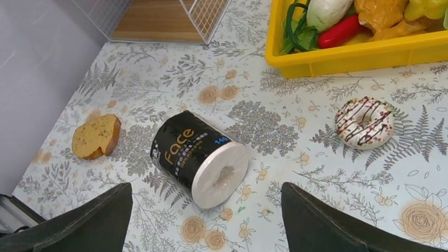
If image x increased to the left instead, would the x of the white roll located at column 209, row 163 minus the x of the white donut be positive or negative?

positive

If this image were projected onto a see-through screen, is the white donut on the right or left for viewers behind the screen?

left

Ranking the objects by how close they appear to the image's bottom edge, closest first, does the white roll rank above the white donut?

yes

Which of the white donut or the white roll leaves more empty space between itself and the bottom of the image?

the white donut

